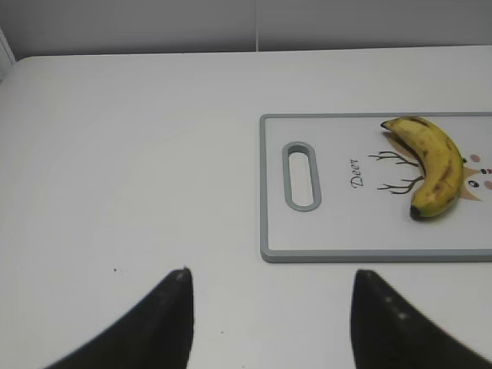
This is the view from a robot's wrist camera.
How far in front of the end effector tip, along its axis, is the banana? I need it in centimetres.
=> Around 32.9 centimetres forward.
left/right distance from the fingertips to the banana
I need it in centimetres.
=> Roughly 18.3 centimetres to the right.
